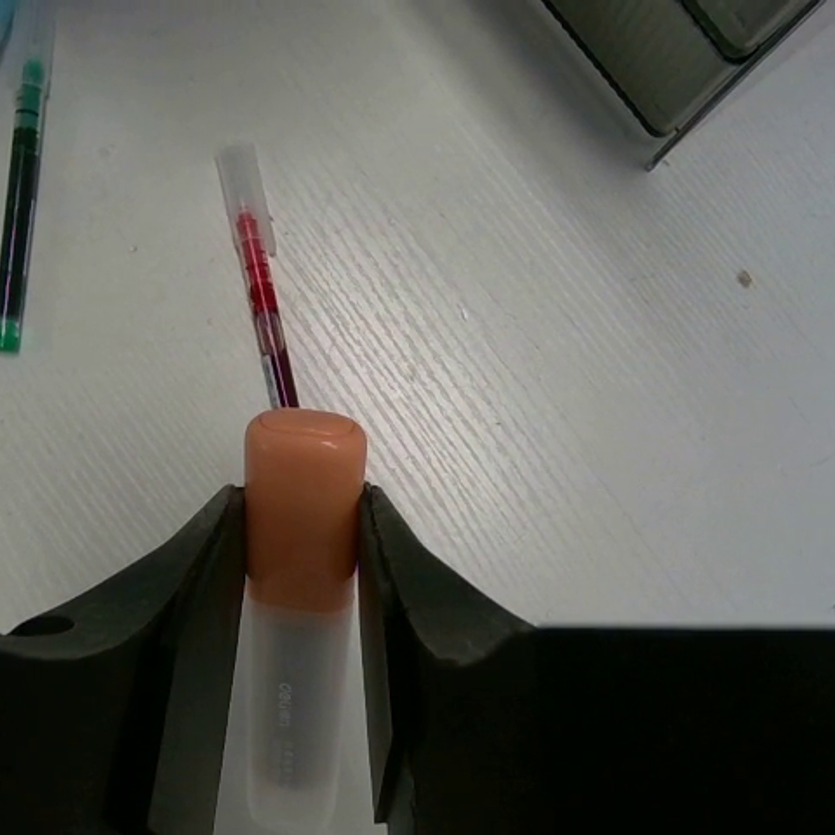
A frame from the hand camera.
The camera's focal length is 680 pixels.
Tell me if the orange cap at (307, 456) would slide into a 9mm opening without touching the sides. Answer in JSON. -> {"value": false}
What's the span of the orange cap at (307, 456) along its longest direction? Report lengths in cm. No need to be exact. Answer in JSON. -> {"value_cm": 4}
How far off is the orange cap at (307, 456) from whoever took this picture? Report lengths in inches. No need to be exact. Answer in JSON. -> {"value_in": 5}
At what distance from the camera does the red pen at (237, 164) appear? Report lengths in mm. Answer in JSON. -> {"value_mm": 264}
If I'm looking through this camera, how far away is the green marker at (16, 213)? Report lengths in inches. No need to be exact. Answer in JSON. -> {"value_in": 10}
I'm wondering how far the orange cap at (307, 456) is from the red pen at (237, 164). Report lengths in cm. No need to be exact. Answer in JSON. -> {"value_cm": 18}
